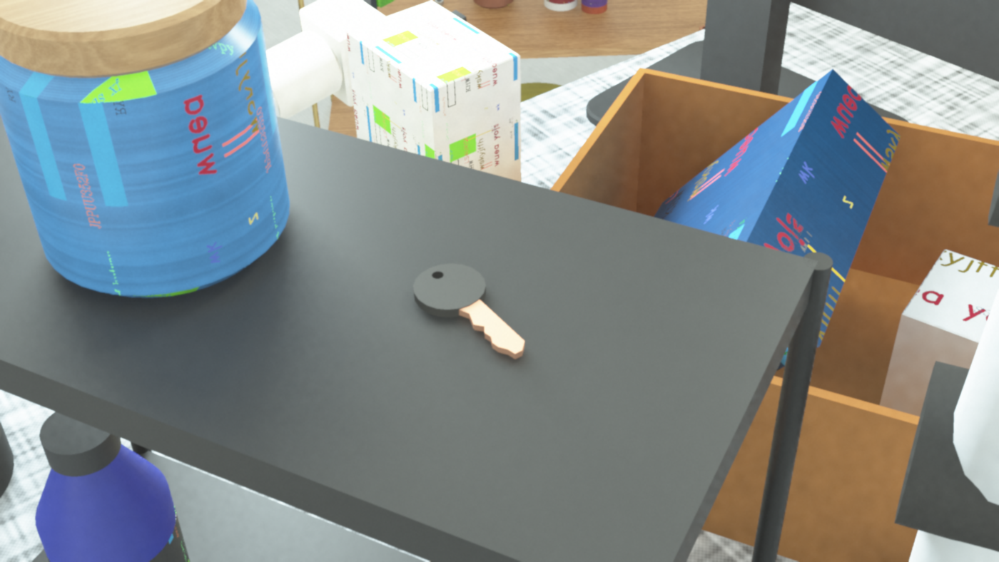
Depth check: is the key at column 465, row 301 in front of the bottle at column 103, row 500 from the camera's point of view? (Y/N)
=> Y
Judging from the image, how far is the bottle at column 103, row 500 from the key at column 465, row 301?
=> Somewhere around 20.5 centimetres.
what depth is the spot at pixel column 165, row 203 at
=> The camera is 38.8 centimetres from the spot at pixel column 165, row 203.
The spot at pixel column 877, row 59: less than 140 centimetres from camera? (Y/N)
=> Y
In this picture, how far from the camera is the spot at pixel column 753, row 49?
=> 91.2 centimetres or so.
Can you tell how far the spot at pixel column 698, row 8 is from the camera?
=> It's about 248.2 centimetres away.
